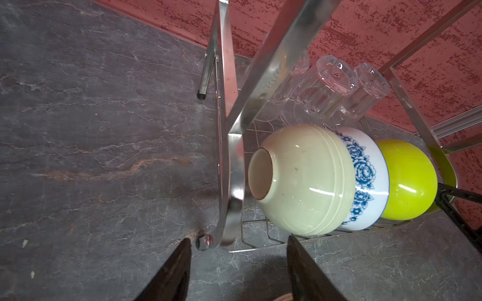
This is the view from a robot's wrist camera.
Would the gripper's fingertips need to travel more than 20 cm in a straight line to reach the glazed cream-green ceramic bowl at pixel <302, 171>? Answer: No
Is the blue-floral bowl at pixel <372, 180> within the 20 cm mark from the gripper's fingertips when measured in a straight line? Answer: Yes
